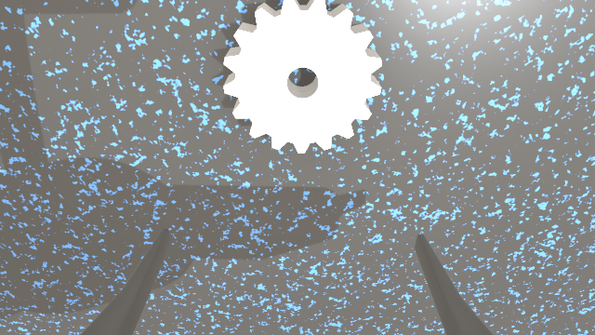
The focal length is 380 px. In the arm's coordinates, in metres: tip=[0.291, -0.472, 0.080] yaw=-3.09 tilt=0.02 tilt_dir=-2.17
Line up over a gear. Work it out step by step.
Gear: pixel (302, 48)
Where the gripper would land: (293, 187)
Error right in the picture ≈ 0.002 m
Error up in the picture ≈ 0.067 m
Picture right, in the arm's axes = (cos(yaw), sin(yaw)) = (cos(-3.09), sin(-3.09)) = (-0.999, -0.052)
Picture up, in the arm's axes = (-sin(yaw), cos(yaw)) = (0.052, -0.999)
Move = error right × picture right + error up × picture up = 0.002 × (-0.999, -0.052) + 0.067 × (0.052, -0.999) = (0.001, -0.067) m
New position = tip + move = (0.291, -0.472) + (0.001, -0.067) = (0.292, -0.539) m
Distance to move = √(0.001² + (-0.067)²) = 0.067 m
Lined up to begin with (within 0.02 m)? 0.067 ≥ 0.02, so no
